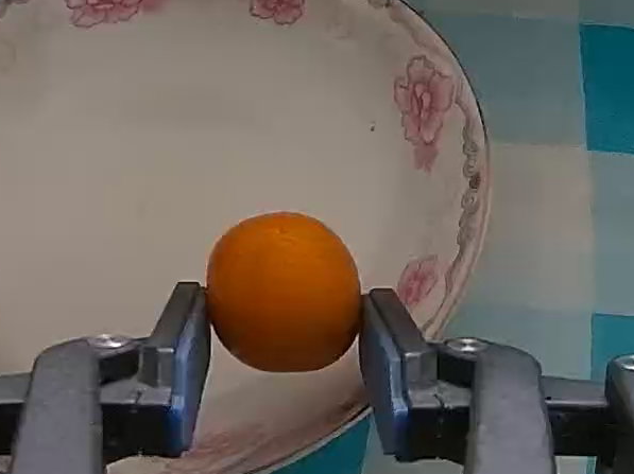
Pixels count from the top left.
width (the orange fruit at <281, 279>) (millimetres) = 27
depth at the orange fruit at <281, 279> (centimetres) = 13
